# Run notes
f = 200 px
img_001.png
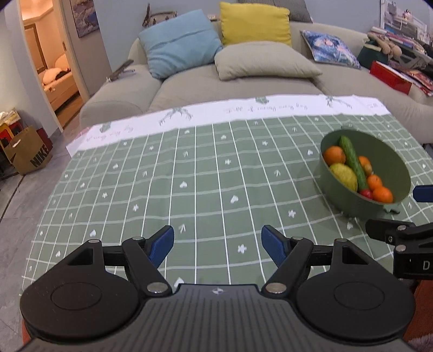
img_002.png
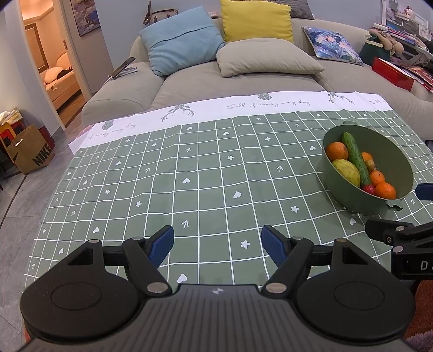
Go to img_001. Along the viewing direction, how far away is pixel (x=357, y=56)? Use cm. Depth: 100.6 cm.
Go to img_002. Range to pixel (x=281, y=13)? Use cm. Around 86.4 cm.
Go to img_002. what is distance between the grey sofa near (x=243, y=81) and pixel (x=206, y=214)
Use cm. I'd say 59.3 cm.
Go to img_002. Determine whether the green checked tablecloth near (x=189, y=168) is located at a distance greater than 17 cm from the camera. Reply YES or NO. YES
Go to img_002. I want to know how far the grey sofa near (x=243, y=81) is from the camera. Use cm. It's 71.6 cm away.
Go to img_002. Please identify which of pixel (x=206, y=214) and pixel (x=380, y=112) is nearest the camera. Pixel (x=206, y=214), I think.
